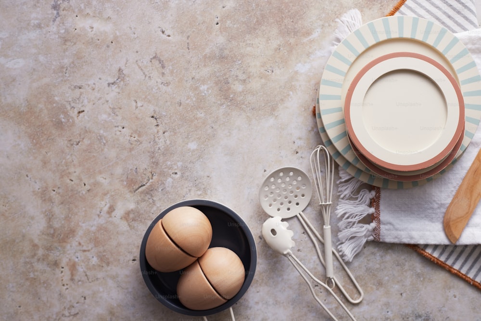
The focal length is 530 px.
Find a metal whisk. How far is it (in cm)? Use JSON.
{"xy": [324, 199], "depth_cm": 47.7}
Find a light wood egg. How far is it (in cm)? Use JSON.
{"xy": [211, 279], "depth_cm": 41.1}
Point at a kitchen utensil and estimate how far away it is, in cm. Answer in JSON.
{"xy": [292, 203], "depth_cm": 47.1}
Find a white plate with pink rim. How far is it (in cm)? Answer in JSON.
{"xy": [404, 111], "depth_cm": 43.9}
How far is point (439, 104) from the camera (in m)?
0.436
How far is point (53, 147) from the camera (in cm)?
47.7
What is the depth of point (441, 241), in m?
0.463
